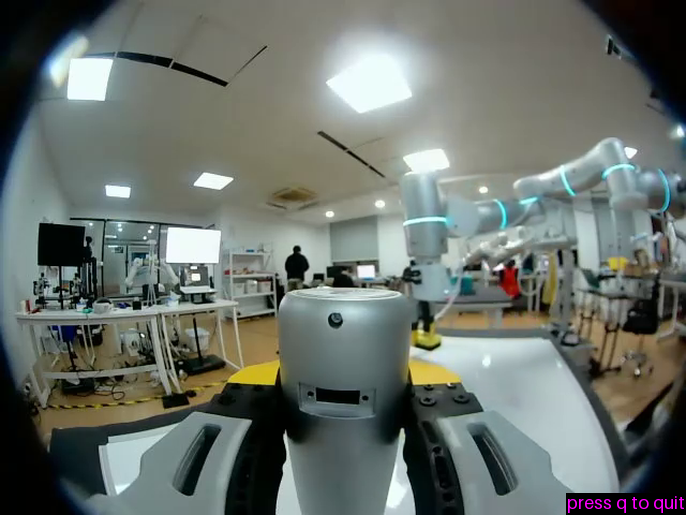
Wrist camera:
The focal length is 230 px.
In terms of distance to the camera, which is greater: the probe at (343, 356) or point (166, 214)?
point (166, 214)
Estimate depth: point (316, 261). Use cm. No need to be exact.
641 centimetres
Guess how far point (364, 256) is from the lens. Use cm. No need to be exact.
599 centimetres
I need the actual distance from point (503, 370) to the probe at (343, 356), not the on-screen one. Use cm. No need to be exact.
52 centimetres
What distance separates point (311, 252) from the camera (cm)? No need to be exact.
629 centimetres
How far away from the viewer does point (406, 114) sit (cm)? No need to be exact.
203 centimetres
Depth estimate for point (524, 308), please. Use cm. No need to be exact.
369 centimetres
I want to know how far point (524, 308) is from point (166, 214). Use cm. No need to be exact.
851 centimetres
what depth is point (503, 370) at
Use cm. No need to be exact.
39 centimetres
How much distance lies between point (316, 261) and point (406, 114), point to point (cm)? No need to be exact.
489 centimetres
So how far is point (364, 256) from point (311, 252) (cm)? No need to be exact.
148 centimetres
